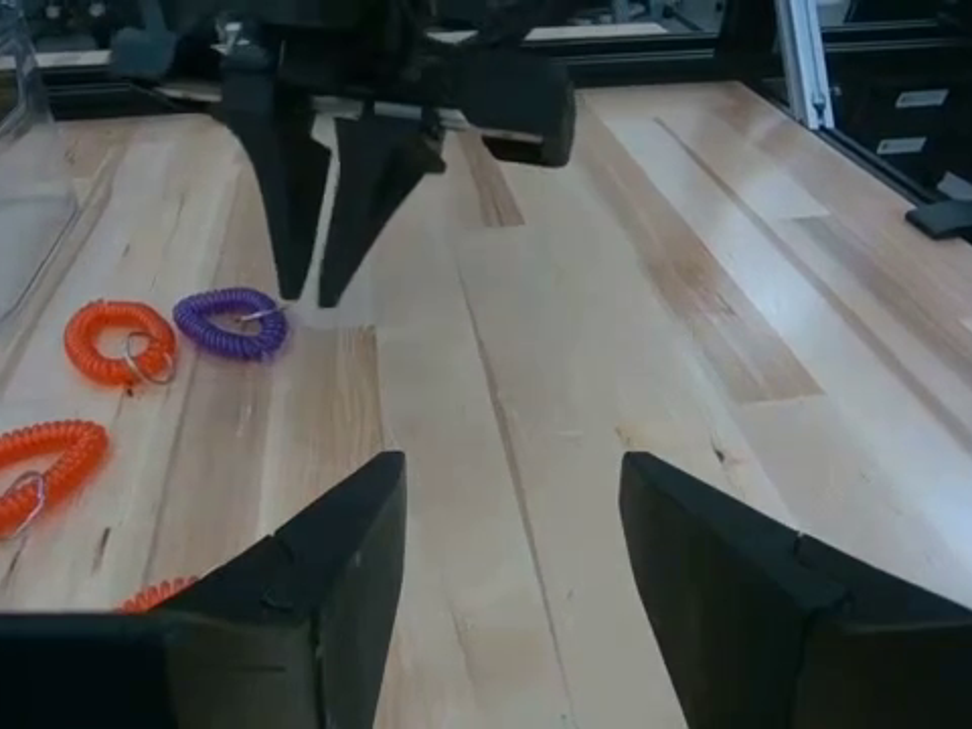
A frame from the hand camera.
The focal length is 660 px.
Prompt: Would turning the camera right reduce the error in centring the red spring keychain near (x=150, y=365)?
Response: no

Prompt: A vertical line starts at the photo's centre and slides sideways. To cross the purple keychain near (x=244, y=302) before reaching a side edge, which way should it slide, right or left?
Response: left

